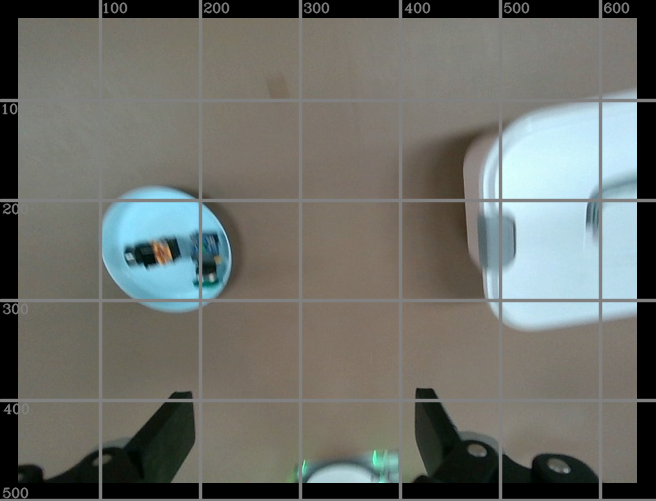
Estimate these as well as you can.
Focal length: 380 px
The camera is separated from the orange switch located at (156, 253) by 20.6 inches.
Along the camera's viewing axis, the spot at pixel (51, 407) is 25.4 inches out.
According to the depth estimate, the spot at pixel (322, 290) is 22.8 inches from the camera.
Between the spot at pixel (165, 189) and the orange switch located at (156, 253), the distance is 3.6 inches.
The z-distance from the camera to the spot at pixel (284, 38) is 18.1 inches.
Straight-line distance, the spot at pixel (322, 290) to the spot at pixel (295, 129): 9.4 inches.
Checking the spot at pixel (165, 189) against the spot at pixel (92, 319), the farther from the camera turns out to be the spot at pixel (92, 319).
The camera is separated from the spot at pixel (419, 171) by 20.4 inches.
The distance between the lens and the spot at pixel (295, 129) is 19.6 inches.
